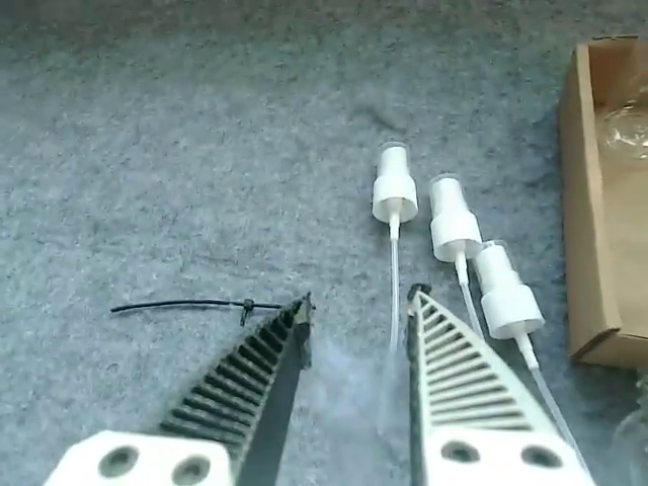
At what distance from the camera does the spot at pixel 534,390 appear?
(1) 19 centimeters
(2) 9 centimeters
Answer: (1) 19 centimeters
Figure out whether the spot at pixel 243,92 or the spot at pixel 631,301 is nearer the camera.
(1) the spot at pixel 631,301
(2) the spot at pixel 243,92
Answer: (1) the spot at pixel 631,301
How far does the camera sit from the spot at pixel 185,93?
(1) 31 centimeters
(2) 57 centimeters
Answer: (1) 31 centimeters
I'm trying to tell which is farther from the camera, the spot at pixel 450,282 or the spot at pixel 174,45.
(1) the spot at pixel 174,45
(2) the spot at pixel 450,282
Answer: (1) the spot at pixel 174,45
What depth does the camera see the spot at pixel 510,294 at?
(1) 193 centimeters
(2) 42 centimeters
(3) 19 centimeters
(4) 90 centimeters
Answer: (3) 19 centimeters
